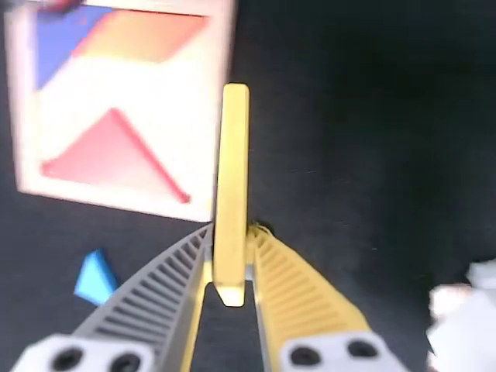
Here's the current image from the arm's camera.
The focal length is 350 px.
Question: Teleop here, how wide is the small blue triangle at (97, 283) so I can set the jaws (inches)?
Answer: About 1.2 inches, judging by the image.

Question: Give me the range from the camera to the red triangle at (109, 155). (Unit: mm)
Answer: The camera is 222 millimeters from the red triangle at (109, 155).

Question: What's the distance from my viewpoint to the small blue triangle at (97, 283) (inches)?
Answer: That's 10.1 inches.

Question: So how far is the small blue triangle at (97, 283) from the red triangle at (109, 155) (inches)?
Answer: roughly 3.9 inches

